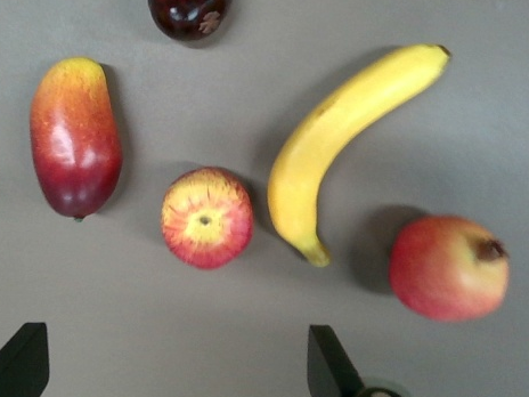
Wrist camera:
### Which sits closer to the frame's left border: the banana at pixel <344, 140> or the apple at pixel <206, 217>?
the apple

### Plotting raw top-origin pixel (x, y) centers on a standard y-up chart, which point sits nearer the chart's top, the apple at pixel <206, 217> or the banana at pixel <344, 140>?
the apple

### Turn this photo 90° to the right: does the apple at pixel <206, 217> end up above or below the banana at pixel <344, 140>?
above

